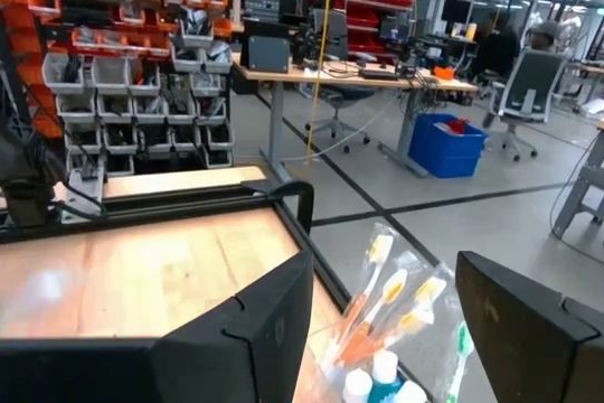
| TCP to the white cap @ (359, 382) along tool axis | 13.6 centimetres. |
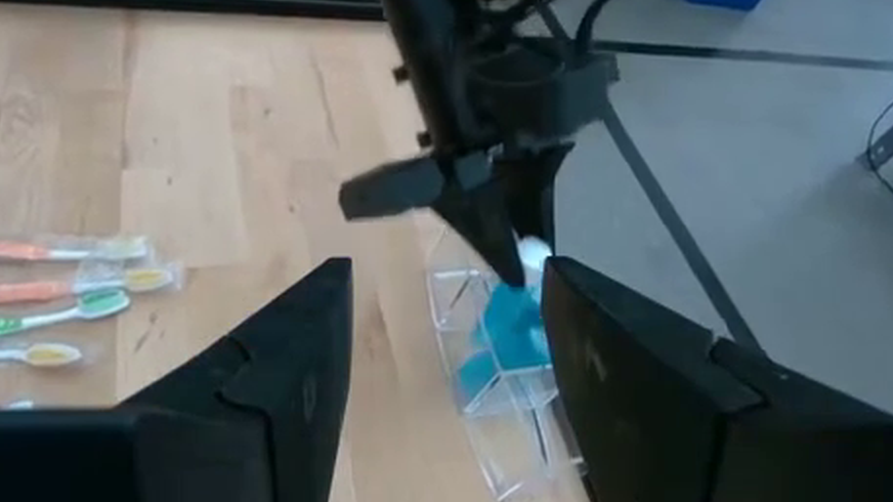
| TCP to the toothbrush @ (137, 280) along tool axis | 29.6 centimetres. |
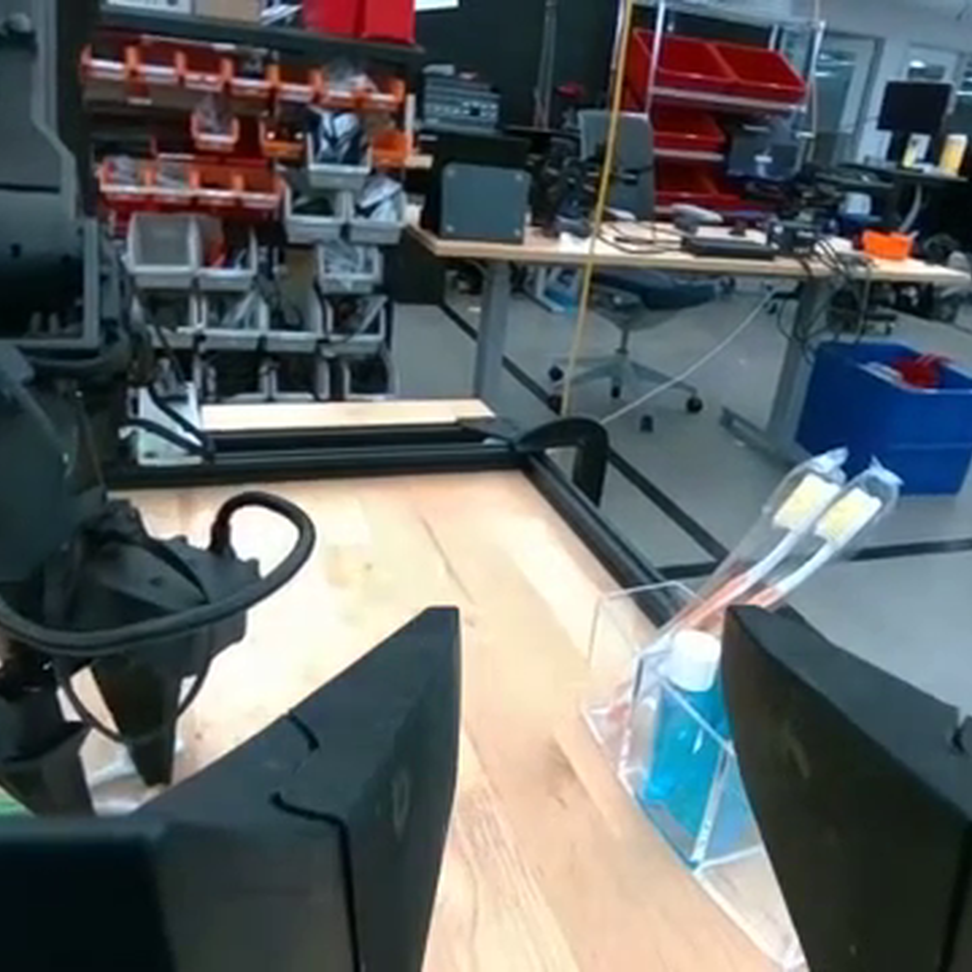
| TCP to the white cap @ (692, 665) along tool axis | 26.2 centimetres. |
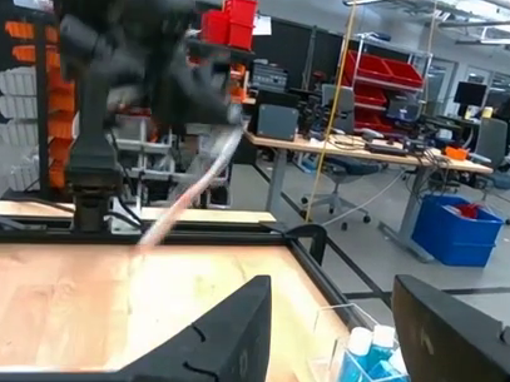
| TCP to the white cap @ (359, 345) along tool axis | 25.4 centimetres. |
